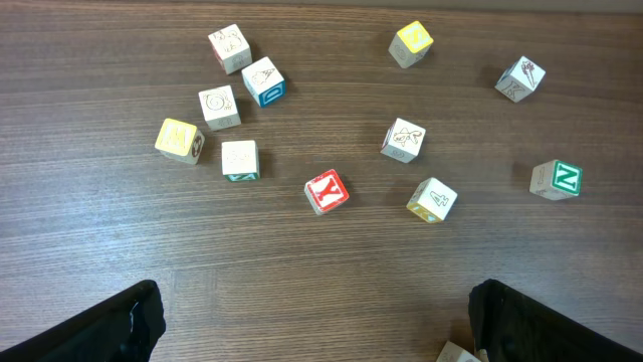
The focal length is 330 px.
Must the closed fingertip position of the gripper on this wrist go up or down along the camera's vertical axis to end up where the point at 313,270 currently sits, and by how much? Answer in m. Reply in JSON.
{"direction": "down", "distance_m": 0.049}

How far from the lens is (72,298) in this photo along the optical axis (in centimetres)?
28.1

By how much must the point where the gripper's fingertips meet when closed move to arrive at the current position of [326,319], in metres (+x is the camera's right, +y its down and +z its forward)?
(0.004, 0.091, 0.201)

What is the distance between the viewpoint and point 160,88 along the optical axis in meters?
0.330

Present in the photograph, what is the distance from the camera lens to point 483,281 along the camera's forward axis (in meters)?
0.317

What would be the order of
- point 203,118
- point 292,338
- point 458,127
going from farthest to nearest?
1. point 458,127
2. point 203,118
3. point 292,338

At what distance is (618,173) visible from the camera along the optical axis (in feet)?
1.174

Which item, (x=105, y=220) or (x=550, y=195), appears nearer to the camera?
(x=105, y=220)

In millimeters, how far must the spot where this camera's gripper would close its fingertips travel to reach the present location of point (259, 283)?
218

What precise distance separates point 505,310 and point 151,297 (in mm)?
94

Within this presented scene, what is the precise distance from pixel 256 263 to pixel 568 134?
0.366m

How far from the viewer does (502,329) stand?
0.084 metres

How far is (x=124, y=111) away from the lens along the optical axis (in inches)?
12.67

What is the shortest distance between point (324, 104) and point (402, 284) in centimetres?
19.6

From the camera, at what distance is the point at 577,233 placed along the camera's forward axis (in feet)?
1.106

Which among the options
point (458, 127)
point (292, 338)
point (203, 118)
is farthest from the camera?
point (458, 127)

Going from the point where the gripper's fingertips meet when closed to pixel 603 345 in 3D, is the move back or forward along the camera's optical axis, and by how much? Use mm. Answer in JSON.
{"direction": "back", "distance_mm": 36}

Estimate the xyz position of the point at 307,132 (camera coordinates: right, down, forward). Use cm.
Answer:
(-1.5, -5.1, 33.5)

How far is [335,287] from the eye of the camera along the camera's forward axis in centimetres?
30.3

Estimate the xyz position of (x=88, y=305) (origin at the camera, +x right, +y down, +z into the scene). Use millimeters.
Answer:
(-203, 107, 281)

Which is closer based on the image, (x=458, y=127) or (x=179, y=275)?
(x=179, y=275)

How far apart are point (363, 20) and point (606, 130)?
12.02 inches

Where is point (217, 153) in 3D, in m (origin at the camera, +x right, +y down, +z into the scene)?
(-0.103, -0.028, 0.321)

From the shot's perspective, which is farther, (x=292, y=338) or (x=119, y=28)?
(x=119, y=28)

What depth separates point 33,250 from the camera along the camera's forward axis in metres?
0.286

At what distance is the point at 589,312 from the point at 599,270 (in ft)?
0.143

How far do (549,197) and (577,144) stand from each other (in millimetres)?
79
